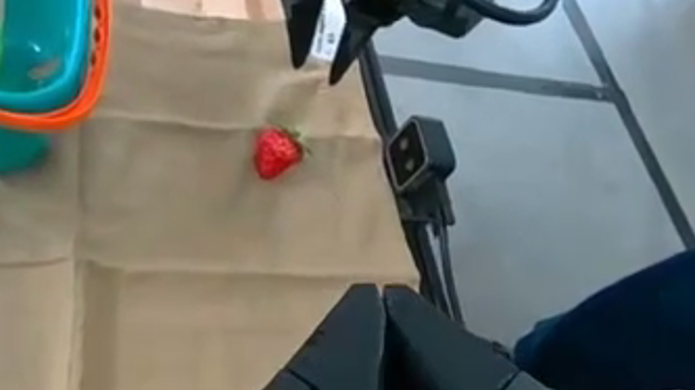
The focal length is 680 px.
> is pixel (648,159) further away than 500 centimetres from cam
no
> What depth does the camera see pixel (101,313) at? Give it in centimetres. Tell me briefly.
The depth of pixel (101,313) is 38.2 centimetres.
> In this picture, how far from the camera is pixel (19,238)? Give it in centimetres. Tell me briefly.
The range from the camera to pixel (19,238) is 38.7 centimetres.
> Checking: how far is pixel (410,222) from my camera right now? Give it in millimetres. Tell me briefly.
Relative to the camera, pixel (410,222) sits at a depth of 508 millimetres.
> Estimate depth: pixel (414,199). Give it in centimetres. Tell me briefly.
Pixel (414,199) sits 51.0 centimetres from the camera.
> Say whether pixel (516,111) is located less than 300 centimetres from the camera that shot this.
yes
